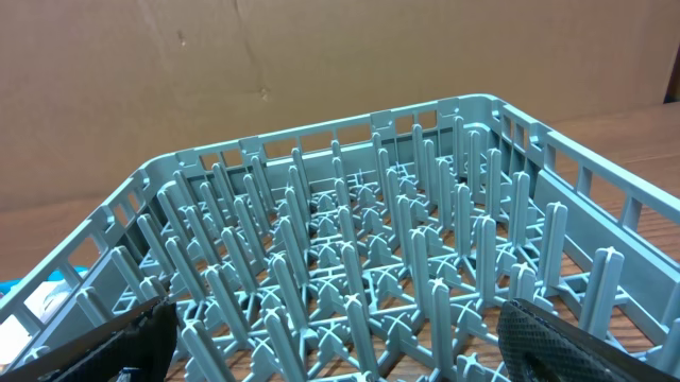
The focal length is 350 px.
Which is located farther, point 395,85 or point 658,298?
point 395,85

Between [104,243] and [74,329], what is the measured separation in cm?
9.4

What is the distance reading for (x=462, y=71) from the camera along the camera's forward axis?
0.549 metres

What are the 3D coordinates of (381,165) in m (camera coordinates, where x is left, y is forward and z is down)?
(-0.060, 0.464, -0.033)

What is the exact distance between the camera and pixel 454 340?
0.842ft

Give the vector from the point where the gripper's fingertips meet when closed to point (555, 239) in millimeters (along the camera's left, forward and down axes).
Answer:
(-169, 170, 4)

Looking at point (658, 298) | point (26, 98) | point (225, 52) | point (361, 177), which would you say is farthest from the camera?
point (26, 98)

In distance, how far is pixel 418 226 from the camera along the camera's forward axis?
0.405 metres

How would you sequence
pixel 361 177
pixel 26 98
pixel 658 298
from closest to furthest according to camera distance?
1. pixel 658 298
2. pixel 361 177
3. pixel 26 98

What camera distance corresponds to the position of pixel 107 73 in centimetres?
56.1

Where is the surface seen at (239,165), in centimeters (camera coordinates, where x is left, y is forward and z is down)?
(14.1, 50.1, -3.6)

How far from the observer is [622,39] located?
0.523m

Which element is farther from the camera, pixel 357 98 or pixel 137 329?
pixel 357 98

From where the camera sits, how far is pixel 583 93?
56.3 centimetres

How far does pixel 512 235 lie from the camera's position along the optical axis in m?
0.332

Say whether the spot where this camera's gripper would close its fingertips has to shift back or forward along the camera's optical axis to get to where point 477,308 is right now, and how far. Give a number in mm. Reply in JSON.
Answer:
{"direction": "forward", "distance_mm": 181}

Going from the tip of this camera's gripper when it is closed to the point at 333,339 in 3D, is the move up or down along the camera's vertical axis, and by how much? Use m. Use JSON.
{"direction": "down", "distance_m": 0.083}

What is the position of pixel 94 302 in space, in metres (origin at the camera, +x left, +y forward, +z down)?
(0.215, 0.302, 0.101)

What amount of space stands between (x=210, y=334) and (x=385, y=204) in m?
0.251

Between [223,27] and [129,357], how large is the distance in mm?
547

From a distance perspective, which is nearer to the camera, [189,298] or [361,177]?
[189,298]

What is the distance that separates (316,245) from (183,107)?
36.8 cm

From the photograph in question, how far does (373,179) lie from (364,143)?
5.3 centimetres

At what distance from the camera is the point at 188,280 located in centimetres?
32.8

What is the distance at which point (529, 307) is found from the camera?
8.3 cm

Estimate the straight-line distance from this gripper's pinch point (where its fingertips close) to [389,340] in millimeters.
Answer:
182

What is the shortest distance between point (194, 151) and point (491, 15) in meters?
0.477
